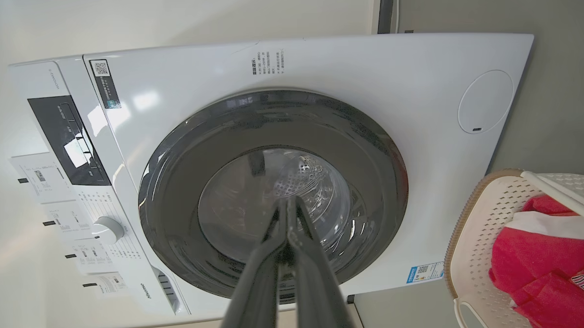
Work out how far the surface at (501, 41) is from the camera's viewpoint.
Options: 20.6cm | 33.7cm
33.7cm
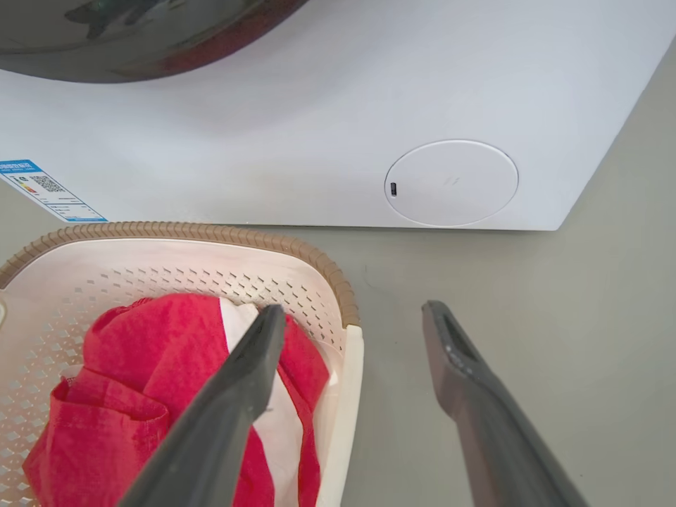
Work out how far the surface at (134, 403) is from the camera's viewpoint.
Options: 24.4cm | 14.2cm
24.4cm
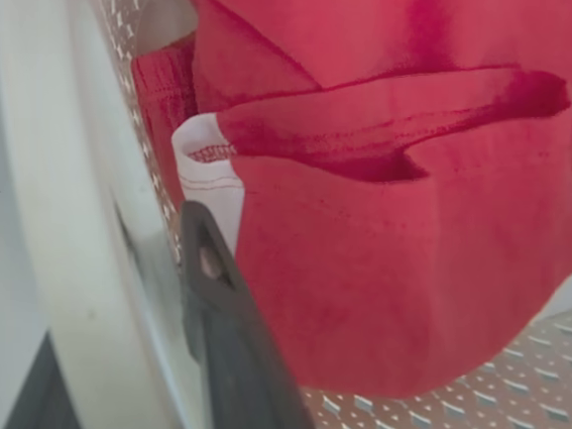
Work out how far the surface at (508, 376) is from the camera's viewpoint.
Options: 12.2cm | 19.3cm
19.3cm
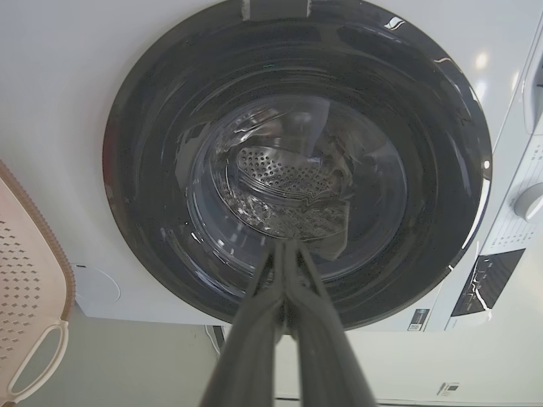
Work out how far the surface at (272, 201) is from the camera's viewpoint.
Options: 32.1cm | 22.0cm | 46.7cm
46.7cm
